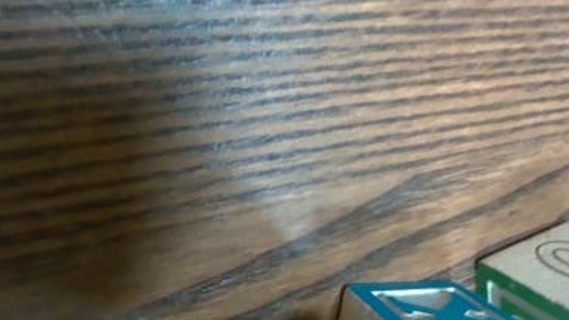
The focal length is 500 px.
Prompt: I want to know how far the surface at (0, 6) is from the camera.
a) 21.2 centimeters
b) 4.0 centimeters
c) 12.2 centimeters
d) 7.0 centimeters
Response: d)

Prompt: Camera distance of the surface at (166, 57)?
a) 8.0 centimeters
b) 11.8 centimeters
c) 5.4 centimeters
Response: a)

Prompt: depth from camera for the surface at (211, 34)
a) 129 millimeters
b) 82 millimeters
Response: b)

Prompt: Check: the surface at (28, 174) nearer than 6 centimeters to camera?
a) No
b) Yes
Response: a)

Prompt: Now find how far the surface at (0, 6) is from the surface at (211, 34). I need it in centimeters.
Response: 3.0 centimeters

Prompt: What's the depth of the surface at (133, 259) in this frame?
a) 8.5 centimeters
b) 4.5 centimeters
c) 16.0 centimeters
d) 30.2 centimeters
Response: a)

